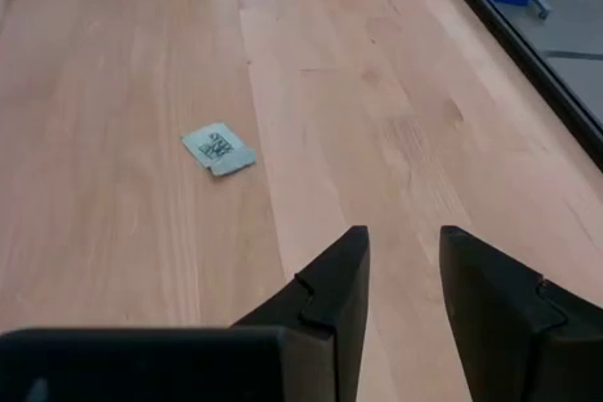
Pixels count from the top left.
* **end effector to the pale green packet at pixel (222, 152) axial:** 7.3 inches
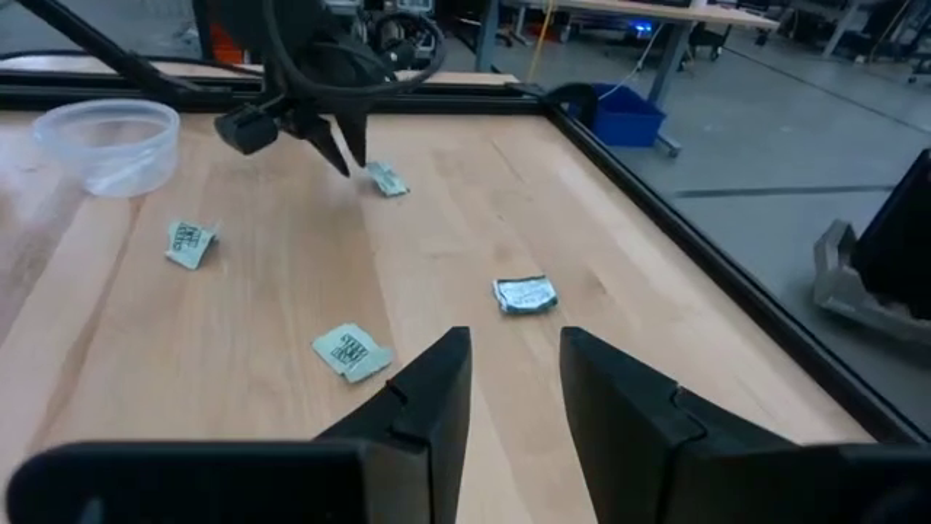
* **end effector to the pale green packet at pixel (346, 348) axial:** 7.0 inches
